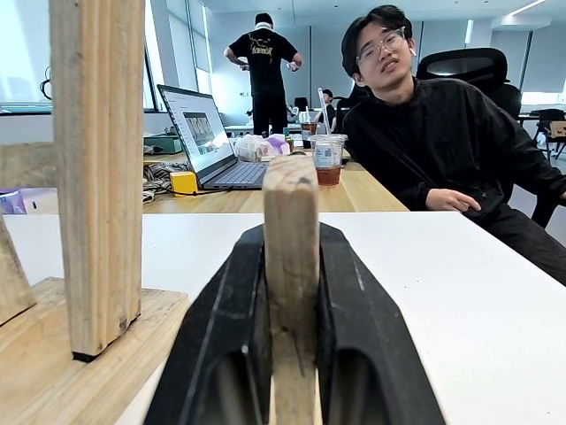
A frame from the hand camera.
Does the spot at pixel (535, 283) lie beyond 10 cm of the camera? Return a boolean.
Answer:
True
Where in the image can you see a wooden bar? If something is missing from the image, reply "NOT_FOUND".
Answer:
(291, 220)
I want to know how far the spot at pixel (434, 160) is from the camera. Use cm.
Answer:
82.1 cm
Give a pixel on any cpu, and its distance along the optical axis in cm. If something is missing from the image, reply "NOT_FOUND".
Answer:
NOT_FOUND
